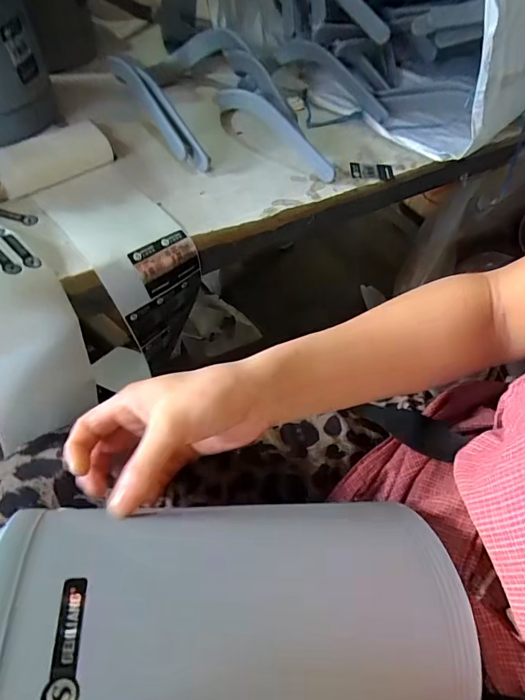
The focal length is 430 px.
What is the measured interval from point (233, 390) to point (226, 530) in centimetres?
8.8

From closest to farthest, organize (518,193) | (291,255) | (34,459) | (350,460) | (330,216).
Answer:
(34,459) < (350,460) < (330,216) < (518,193) < (291,255)

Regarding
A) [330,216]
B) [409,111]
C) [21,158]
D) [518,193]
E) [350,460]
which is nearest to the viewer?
[350,460]

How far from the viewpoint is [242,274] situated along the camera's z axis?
3.639 feet

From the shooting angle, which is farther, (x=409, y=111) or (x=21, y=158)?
(x=409, y=111)

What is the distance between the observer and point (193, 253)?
45.0cm

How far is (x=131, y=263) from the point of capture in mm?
423

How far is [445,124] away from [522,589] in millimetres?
574

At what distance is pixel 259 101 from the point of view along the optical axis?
490 millimetres

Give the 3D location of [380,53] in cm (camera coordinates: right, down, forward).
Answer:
(17.6, -44.2, 63.4)

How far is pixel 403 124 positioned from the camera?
586mm

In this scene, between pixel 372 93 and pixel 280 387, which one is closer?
pixel 280 387

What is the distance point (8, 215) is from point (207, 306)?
0.67 m

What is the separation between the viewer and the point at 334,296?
1.25 metres

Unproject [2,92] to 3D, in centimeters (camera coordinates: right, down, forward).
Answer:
(-28.2, -28.1, 46.4)

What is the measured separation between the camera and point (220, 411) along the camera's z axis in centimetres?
28.1

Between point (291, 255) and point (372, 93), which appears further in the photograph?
point (291, 255)

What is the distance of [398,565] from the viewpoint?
26.8cm

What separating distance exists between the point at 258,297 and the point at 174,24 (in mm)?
664

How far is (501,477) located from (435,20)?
60.4cm

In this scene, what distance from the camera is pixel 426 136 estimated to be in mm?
584

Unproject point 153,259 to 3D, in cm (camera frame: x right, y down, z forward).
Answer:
(-10.9, -9.1, 42.9)

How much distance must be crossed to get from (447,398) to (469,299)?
0.12m
